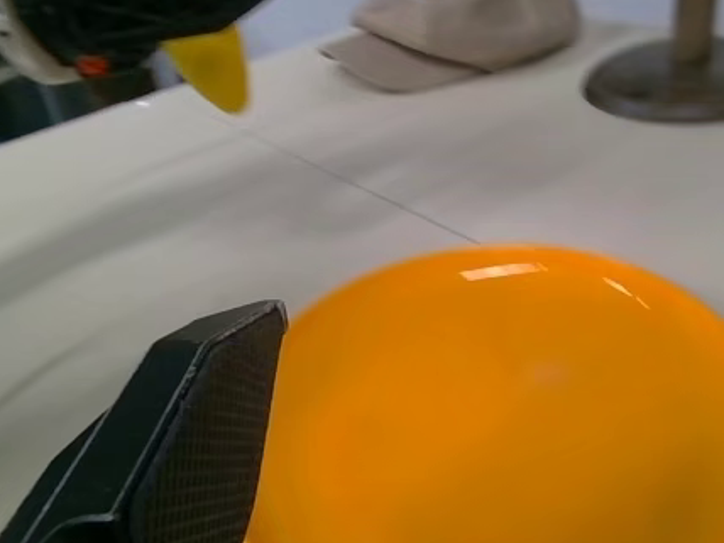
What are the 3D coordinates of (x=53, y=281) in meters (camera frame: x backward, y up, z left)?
(-0.430, -0.007, 0.190)

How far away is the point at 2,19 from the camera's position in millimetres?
271

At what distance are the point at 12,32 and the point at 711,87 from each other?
17.53 inches

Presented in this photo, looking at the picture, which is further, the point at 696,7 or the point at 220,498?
the point at 696,7

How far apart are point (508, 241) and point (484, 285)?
2.53 inches

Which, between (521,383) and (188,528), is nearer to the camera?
(188,528)

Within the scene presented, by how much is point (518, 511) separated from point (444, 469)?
3.3cm

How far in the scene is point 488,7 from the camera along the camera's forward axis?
0.601m

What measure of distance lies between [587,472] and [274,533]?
0.110 metres

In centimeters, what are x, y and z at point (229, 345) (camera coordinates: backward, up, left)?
(-8.1, -0.9, 1.6)

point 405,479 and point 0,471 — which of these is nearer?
point 405,479

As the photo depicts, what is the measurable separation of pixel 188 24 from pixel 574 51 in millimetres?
488

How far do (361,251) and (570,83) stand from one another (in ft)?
0.969

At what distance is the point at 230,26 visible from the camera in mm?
263

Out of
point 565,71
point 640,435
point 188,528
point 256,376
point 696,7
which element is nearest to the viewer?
point 188,528

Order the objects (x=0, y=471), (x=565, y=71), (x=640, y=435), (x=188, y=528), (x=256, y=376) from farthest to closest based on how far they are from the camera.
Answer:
(x=565, y=71) > (x=0, y=471) > (x=640, y=435) > (x=256, y=376) > (x=188, y=528)

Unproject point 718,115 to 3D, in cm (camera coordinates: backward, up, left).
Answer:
(-45.8, 11.1, -25.2)

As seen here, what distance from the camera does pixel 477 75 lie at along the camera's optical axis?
0.627 m

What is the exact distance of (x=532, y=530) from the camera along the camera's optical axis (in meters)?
0.214

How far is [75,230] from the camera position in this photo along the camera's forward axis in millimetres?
485

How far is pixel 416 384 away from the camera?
284mm

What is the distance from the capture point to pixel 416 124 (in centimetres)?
54.8

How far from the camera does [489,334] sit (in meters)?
0.301
